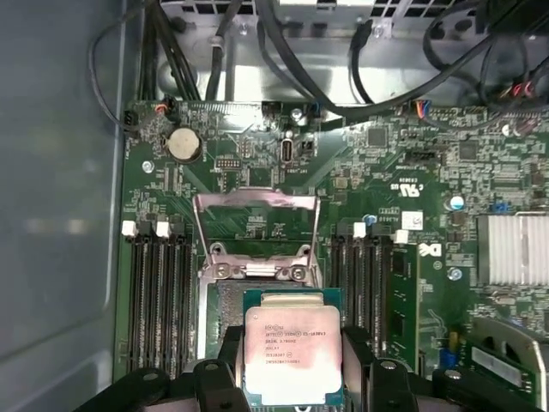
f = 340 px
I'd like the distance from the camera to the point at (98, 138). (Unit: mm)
193 mm.
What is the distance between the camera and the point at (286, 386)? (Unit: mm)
151 mm.
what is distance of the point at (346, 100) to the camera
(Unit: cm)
23.2 cm.
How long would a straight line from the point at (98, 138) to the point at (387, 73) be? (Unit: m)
0.191 m.
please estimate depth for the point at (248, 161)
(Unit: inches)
8.6 in.
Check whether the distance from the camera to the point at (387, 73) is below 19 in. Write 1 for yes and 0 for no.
1
